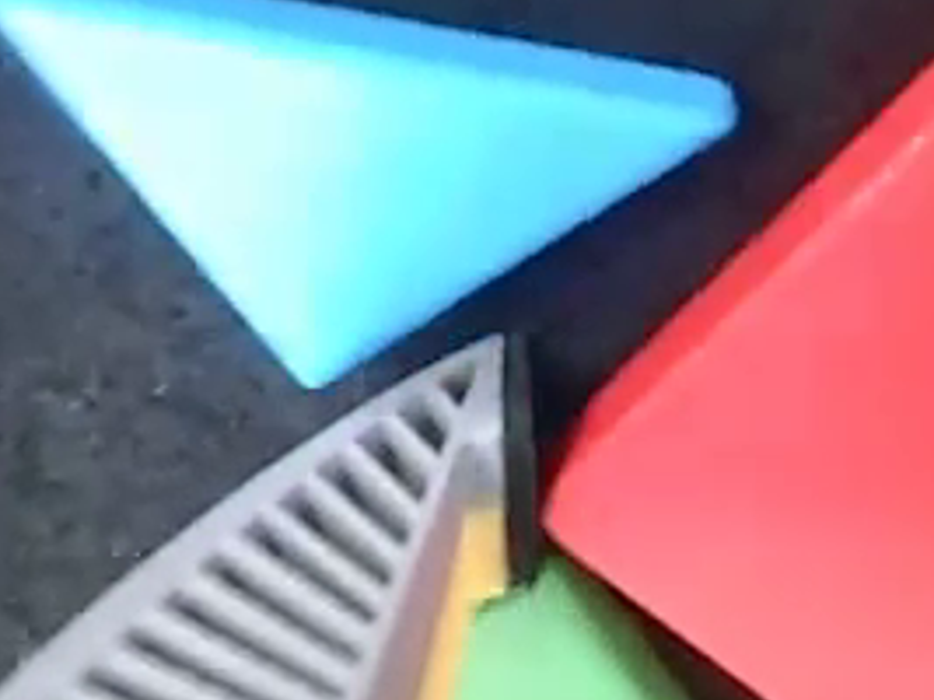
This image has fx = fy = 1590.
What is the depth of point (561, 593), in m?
0.109
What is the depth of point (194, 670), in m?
0.089
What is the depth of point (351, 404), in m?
0.113
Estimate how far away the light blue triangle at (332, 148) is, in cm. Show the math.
Actual size ~ 2.4 cm
Endpoints: (291, 376), (358, 12)
Apparent size = sqrt((358 - 291)**2 + (376 - 12)**2) = 370 px
Depth = focal length * actual size / apparent size = 1590 * 2.4 / 370 = 10.3 cm
